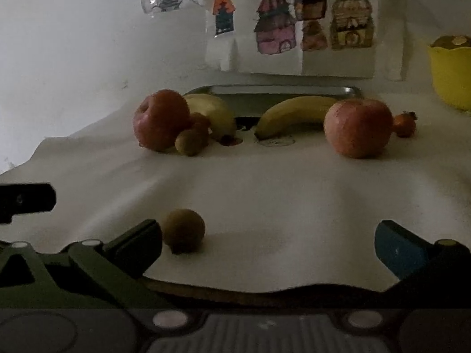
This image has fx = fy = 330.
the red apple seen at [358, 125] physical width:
7 cm
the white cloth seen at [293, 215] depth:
25 cm
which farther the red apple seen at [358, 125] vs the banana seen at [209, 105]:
the banana
